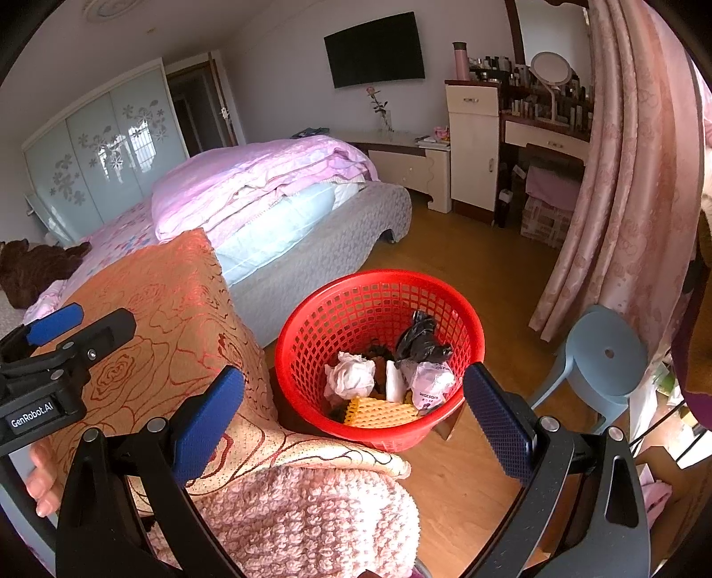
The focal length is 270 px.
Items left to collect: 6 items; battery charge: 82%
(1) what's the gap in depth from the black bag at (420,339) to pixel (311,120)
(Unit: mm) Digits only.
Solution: 2154
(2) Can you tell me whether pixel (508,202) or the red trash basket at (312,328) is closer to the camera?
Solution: red trash basket at (312,328)
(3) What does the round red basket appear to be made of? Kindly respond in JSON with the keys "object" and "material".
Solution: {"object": "round red basket", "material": "plastic"}
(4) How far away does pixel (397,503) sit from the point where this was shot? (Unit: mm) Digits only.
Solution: 205
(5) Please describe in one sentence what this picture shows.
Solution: The picture shows a bedroom with an unmade bed, a wall-mounted screen and a vanity, viewed from behind black gripper jaws with a basket of discarded items in front of them.
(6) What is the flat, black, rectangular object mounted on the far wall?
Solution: A flat-screen television
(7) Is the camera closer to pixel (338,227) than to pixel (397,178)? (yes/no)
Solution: Yes
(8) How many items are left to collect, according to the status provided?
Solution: There are 6 items left to collect.
